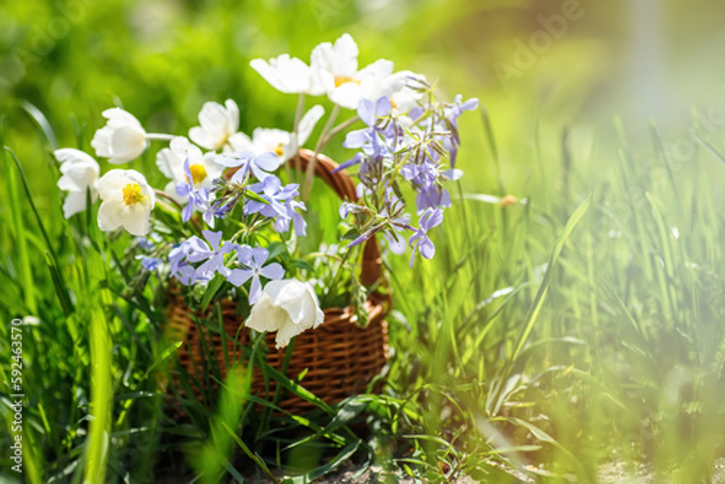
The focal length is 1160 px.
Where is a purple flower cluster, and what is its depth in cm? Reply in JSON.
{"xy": [402, 164], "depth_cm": 58.1}
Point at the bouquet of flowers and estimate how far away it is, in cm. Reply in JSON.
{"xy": [273, 189], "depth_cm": 56.4}
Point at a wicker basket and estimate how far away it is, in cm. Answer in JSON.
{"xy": [313, 348], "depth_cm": 61.4}
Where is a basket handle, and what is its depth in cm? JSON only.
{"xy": [345, 194], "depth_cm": 63.2}
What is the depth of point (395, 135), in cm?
58.2
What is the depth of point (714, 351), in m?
0.597
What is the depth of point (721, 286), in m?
0.627
